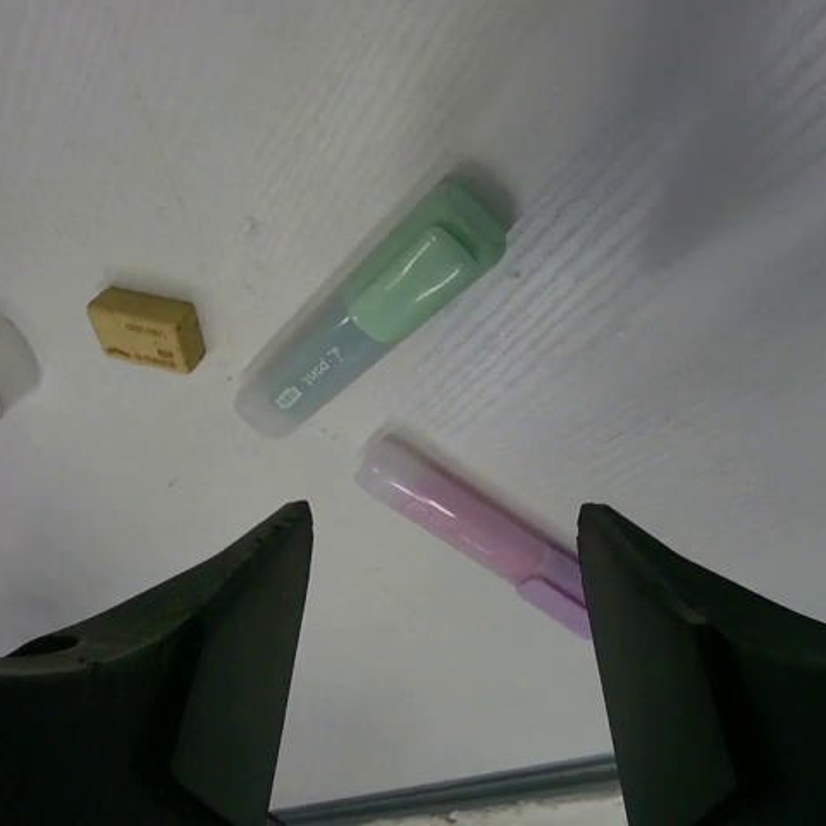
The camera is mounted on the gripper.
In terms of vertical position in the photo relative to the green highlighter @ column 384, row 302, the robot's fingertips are further down.
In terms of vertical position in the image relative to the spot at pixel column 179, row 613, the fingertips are further up.
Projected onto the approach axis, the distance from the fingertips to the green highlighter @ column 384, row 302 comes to 0.06 m.
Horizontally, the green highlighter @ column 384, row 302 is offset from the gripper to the left.
